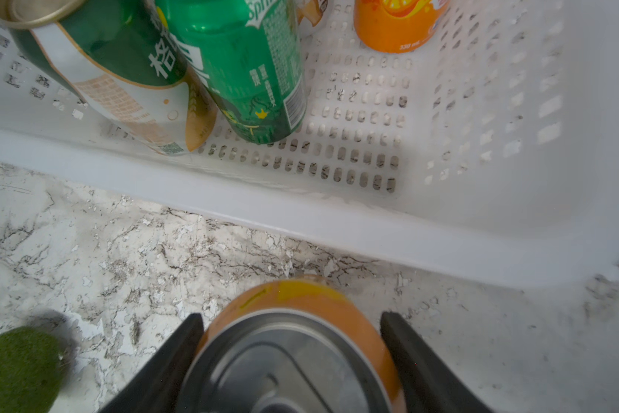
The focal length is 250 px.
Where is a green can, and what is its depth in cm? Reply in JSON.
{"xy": [226, 10], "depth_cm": 9.6}
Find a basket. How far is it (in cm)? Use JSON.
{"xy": [509, 94], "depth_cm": 11.1}
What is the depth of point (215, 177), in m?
0.089
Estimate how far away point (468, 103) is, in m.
0.139
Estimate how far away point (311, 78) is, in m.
0.207
